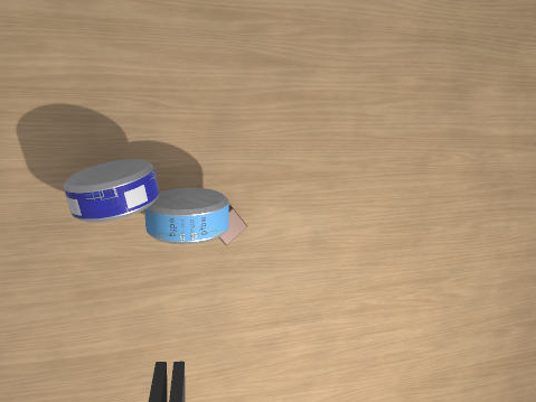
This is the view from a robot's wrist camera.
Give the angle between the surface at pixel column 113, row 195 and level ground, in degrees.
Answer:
4
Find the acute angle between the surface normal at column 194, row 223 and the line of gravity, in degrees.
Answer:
7
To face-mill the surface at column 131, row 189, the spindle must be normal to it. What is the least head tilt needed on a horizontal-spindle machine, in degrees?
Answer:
71
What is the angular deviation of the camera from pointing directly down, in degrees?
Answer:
30
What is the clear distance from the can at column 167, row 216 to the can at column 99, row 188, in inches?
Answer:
0.2
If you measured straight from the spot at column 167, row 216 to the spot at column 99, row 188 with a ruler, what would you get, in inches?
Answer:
2.8
